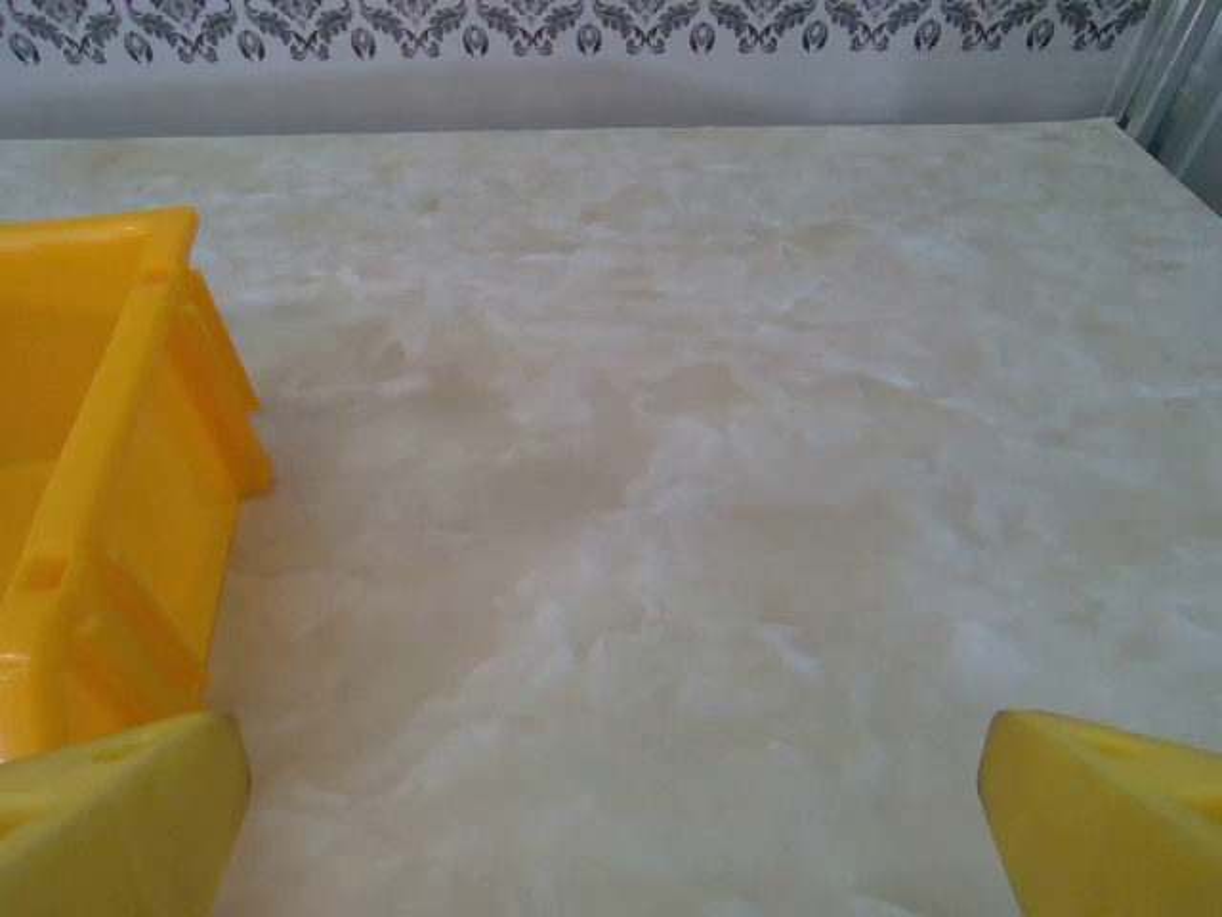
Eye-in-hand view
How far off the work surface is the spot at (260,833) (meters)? 0.000
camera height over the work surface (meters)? 0.176
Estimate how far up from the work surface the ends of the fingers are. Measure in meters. 0.084
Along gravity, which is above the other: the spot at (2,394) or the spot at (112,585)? spot at (112,585)
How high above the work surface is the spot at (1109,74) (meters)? 0.021
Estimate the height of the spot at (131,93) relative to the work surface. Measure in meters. 0.019
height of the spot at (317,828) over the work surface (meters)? 0.000
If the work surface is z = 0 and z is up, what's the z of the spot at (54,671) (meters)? 0.071
